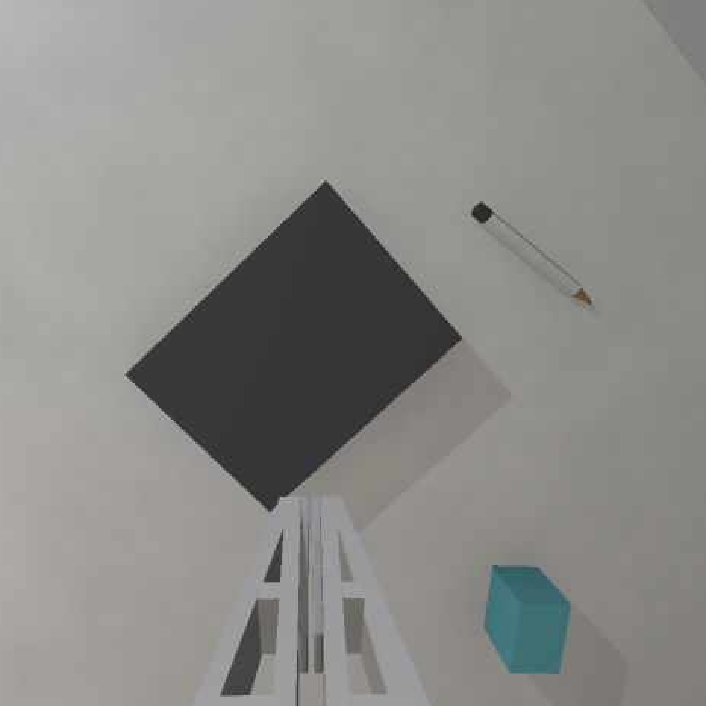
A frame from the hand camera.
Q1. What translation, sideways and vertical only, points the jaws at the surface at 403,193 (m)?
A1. 0.062 meters to the right, then 0.019 meters up

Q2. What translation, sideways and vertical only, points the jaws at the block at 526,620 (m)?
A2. 0.147 meters to the right, then 0.237 meters down

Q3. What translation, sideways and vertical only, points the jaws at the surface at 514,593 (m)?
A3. 0.142 meters to the right, then 0.229 meters down

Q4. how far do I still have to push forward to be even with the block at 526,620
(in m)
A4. 0.130 meters

